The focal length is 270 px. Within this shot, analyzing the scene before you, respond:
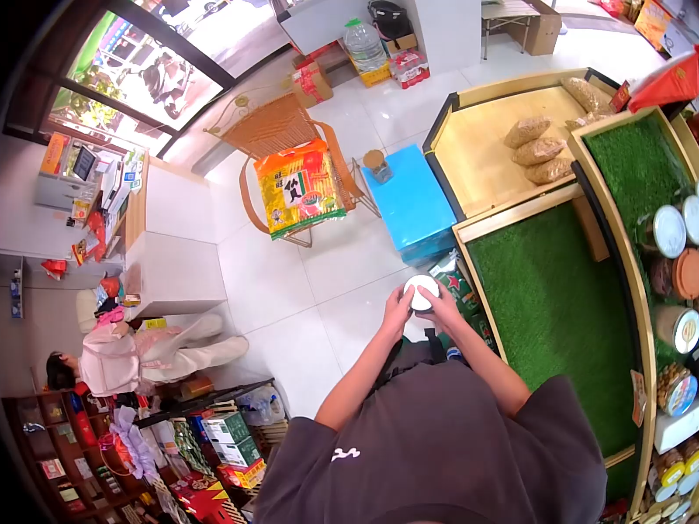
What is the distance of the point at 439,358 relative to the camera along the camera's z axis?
551 mm

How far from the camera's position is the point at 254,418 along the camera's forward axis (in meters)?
1.628

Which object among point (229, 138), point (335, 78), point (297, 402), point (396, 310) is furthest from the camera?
point (335, 78)

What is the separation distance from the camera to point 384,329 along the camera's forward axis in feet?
1.812

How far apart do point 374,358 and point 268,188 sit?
106.8 cm

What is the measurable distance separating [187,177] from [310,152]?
196.8 cm

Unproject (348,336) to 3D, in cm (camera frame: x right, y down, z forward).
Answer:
(-1.0, 48.5, 171.3)

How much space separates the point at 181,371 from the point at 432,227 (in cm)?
157.0

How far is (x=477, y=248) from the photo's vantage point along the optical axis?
0.843 metres

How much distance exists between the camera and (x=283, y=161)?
4.151 ft

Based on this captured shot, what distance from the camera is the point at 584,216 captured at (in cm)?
65.7

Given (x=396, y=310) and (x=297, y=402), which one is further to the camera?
(x=297, y=402)

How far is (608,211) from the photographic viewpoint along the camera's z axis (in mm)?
358

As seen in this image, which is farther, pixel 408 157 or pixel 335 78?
pixel 335 78

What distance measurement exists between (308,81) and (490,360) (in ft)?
7.066

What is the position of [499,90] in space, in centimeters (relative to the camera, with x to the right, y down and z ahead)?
(61.3, -75.8, 84.7)

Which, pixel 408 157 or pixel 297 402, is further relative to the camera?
pixel 297 402

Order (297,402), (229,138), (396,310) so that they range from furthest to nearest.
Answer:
1. (297,402)
2. (229,138)
3. (396,310)

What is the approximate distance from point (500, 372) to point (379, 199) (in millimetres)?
733

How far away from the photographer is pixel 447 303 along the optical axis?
0.589 m

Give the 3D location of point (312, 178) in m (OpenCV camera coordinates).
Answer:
(-0.181, -0.396, 1.225)

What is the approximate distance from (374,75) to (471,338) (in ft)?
6.603

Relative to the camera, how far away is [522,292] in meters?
0.779
